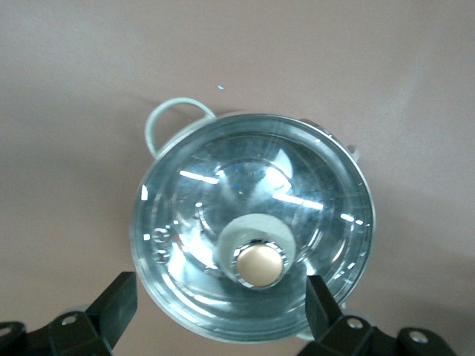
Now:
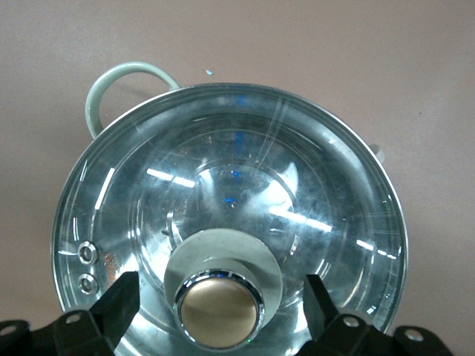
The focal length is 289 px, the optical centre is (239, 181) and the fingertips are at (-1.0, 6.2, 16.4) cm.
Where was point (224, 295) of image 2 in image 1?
[261, 254]
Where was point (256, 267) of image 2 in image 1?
[278, 236]
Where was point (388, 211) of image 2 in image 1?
[361, 191]
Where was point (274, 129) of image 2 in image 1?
[275, 137]
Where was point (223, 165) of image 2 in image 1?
[236, 163]
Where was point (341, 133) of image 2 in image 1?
[325, 141]
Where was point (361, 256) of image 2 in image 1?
[344, 226]
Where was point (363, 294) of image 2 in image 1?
[346, 252]
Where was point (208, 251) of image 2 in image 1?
[247, 229]
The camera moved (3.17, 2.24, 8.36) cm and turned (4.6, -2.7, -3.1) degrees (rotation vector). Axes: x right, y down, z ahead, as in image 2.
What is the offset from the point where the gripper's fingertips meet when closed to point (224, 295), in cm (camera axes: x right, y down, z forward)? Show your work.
Match in image 1: (261, 254)
Lens distortion: small
Without the rotation = (261, 254) rotated by (-4.6, 2.7, 3.1) degrees = (271, 281)
Disparity in x = 271 - 224 = 47 px
Pixels from centre = 271 - 239 = 32 px
Depth = (focal length * move right - pixels from centre * move ahead) / disparity = (289 * 3.17 - 32 * 8.36) / 47 = (916.13 - 267.52) / 47 = 648.61 / 47 = 13.8 cm
Right of the camera = (x - centre x) * depth / focal length = (224 - 239) * 13.8 / 289 = -0.7 cm
Down from the camera = (y - centre y) * depth / focal length = (295 - 181) * 13.8 / 289 = 5.4 cm
From the fingertips = (right, down, depth) - fingertips = (-0.7, 5.4, 13.8) - (-1.0, 6.2, 16.4) = (0.3, -0.8, -2.6) cm
Between the fingers? maybe
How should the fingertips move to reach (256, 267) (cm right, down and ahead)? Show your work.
Match in image 1: (278, 236)
Lens distortion: small
Without the rotation = (278, 236) rotated by (-4.6, 2.7, 3.1) degrees = (289, 263)
Disparity in x = 289 - 256 = 33 px
Pixels from centre = 289 - 239 = 50 px
Depth = (focal length * move right - pixels from centre * move ahead) / disparity = (289 * 3.17 - 50 * 8.36) / 33 = (916.13 - 418) / 33 = 498.13 / 33 = 15.1 cm
Right of the camera = (x - centre x) * depth / focal length = (256 - 239) * 15.1 / 289 = 0.9 cm
Down from the camera = (y - centre y) * depth / focal length = (267 - 181) * 15.1 / 289 = 4.5 cm
From the fingertips = (right, down, depth) - fingertips = (0.9, 4.5, 15.1) - (-1.0, 6.2, 16.4) = (1.9, -1.7, -1.3) cm
Between the fingers? maybe
